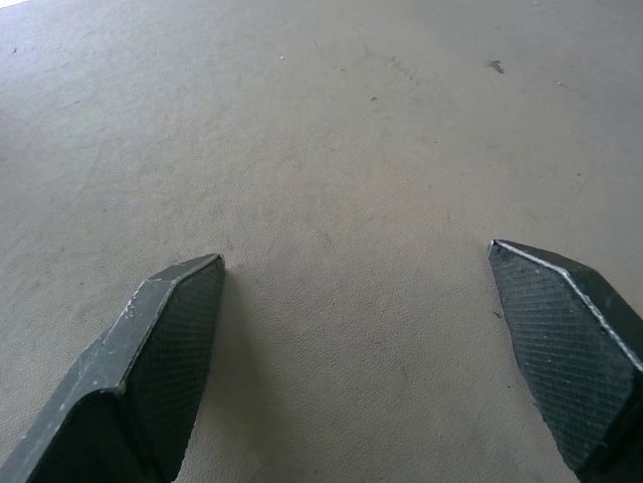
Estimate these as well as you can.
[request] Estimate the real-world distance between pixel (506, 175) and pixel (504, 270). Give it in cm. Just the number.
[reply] 5.1
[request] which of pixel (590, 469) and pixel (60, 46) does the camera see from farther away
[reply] pixel (60, 46)
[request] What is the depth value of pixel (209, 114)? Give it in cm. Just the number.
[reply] 13.5
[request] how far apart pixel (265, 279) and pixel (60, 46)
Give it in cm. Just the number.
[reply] 13.3
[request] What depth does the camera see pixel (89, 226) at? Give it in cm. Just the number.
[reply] 11.0
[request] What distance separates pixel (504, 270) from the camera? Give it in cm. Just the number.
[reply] 8.6
